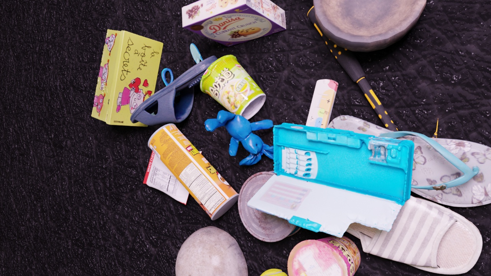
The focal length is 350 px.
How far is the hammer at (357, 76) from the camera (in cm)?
59.0
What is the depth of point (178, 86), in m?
0.742
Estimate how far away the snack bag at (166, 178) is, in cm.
83.1
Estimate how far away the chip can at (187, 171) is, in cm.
74.6
